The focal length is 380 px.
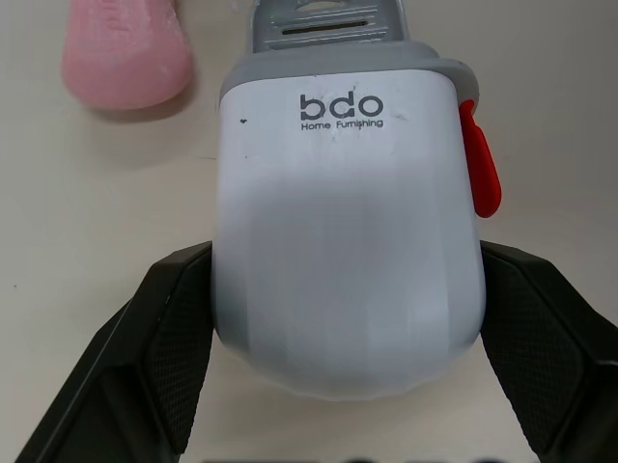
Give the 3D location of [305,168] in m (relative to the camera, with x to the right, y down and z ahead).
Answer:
(-0.001, -0.014, 0.085)

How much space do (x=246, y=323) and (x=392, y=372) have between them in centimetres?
3.1

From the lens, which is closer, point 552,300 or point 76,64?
point 552,300

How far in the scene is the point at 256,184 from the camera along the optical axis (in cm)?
8.6

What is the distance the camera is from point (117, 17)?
137 millimetres

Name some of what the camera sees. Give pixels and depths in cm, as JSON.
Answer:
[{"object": "soap case", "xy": [348, 251], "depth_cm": 7.9}]

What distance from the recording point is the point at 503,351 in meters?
0.081

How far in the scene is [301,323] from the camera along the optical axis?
7.6 centimetres

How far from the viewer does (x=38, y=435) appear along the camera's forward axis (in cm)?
5.2

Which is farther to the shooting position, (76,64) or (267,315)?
(76,64)

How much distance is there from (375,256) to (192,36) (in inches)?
4.84

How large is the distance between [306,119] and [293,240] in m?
0.030

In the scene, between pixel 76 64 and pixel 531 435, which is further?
pixel 76 64

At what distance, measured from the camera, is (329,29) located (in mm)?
109

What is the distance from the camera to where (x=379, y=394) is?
0.077m

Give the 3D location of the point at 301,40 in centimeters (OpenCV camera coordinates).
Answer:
(-0.2, -5.4, 10.8)

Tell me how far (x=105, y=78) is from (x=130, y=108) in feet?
0.042

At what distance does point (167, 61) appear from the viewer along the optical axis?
0.457 ft
